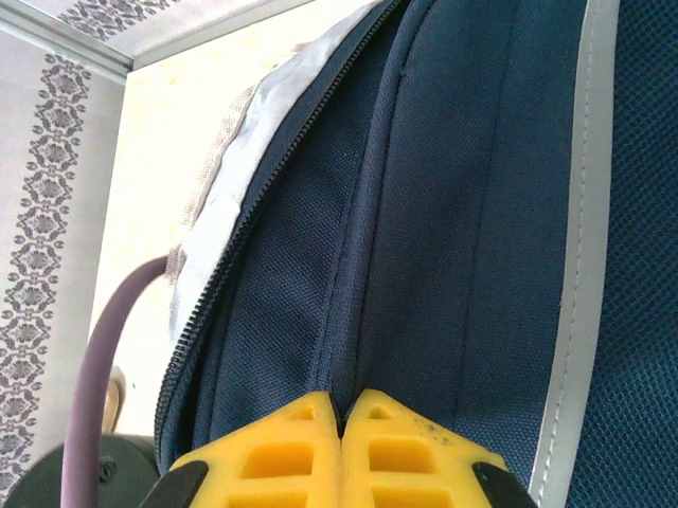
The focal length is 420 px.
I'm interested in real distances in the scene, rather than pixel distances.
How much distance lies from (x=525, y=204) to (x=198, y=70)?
0.585 meters

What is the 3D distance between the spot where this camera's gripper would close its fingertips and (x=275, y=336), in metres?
0.030

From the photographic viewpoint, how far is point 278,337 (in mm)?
113

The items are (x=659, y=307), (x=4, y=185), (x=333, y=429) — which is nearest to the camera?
(x=333, y=429)

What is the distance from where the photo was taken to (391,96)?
0.108 meters

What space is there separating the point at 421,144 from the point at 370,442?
0.074 meters

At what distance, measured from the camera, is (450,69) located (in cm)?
11.5

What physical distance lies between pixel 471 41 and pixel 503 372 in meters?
0.093

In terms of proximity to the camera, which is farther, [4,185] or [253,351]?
[4,185]

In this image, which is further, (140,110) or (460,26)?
(140,110)

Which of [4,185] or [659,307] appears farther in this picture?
[4,185]

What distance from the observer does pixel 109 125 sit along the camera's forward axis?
746 mm

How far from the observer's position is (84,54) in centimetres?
68.8

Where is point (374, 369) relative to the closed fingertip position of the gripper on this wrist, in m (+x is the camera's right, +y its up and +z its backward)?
(0.008, 0.009, -0.007)

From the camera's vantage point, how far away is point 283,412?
80 mm

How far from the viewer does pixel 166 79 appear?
632 mm

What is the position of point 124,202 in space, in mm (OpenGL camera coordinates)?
(-345, 90, -665)

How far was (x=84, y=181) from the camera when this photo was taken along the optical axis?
71.8 cm

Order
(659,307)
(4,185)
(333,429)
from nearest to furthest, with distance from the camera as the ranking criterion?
(333,429), (659,307), (4,185)

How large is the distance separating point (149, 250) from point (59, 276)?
0.220 metres

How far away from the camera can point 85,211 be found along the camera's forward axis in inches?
28.43

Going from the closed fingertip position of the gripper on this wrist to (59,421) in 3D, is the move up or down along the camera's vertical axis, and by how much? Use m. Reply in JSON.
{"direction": "down", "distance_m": 0.246}

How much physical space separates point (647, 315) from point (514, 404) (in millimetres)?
41

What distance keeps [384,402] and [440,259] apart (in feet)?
0.142

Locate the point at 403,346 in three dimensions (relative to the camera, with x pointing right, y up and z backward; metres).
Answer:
(0.016, -0.022, -0.105)

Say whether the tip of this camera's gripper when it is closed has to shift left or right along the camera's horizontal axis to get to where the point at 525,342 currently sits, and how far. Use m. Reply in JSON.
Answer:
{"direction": "right", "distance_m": 0.049}

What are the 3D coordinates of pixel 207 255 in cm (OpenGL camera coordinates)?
(-3.6, 0.1, -11.4)
